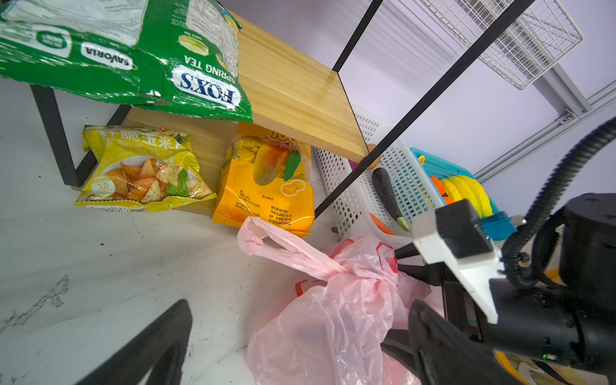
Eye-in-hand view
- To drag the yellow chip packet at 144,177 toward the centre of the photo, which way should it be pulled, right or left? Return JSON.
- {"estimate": "right"}
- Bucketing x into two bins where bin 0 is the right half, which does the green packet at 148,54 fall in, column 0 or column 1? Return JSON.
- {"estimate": "column 1"}
